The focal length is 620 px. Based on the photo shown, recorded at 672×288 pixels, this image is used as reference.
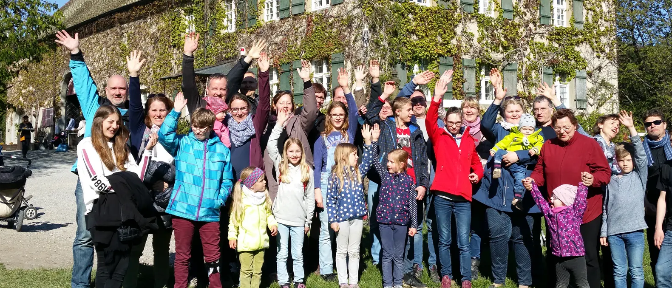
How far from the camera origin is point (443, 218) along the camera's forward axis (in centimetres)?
628

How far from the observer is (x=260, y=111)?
21.1 ft

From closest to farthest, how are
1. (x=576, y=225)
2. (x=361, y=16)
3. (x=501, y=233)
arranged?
1. (x=576, y=225)
2. (x=501, y=233)
3. (x=361, y=16)

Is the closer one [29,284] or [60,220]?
[29,284]

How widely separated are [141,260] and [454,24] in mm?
13674

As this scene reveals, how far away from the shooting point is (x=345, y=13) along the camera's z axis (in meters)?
17.9

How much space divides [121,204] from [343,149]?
2.16m

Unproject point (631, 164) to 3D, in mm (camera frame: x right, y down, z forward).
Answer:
(2616, 181, 5318)

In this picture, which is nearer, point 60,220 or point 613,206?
point 613,206

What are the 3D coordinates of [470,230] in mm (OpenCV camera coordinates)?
(1469, 946, 6645)

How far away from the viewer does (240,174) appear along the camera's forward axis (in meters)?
5.93

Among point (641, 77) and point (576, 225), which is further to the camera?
point (641, 77)

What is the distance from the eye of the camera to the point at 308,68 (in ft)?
23.0

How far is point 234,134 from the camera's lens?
610 cm

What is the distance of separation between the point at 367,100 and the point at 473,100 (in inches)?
76.0

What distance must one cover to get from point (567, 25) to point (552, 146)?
56.8ft

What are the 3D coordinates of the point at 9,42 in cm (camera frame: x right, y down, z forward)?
(-991, -308, 1930)

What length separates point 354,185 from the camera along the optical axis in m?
6.10

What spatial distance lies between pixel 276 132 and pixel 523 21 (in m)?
15.9

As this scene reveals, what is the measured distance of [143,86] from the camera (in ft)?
86.3

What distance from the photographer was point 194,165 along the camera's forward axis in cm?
539

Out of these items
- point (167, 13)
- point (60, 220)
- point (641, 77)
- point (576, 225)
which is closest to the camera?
point (576, 225)

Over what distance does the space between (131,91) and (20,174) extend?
5584mm
